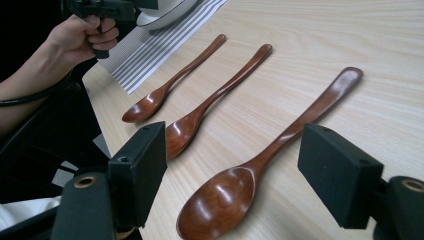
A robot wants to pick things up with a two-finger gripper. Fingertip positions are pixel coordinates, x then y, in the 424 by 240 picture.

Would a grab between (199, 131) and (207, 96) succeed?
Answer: No

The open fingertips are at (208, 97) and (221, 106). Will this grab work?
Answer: Yes

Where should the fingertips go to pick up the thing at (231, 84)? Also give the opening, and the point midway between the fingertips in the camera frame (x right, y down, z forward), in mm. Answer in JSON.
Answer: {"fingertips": [[205, 92], [229, 108]], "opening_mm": 49, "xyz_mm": [6, -22, 239]}

